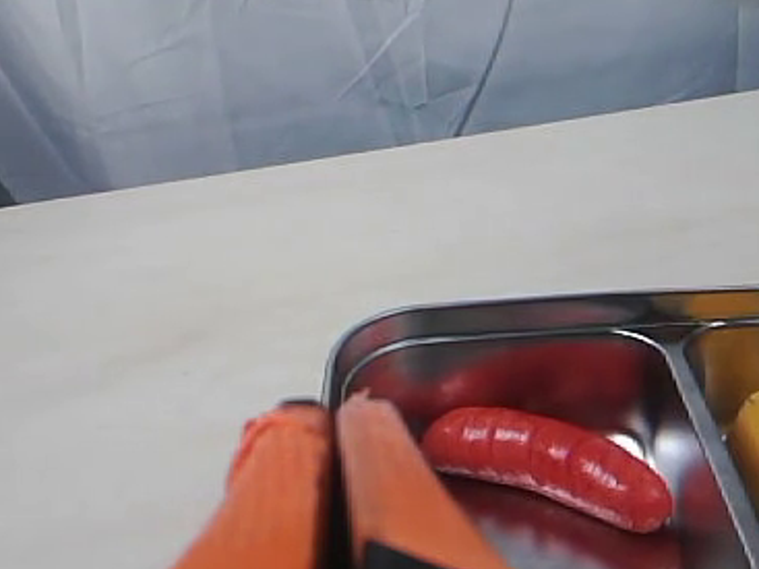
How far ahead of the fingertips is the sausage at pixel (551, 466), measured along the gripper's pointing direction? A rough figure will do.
approx. 0.22 metres
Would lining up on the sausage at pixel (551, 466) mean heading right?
yes
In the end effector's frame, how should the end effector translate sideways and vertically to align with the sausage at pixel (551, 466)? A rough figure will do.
right 0.08 metres, down 0.15 metres
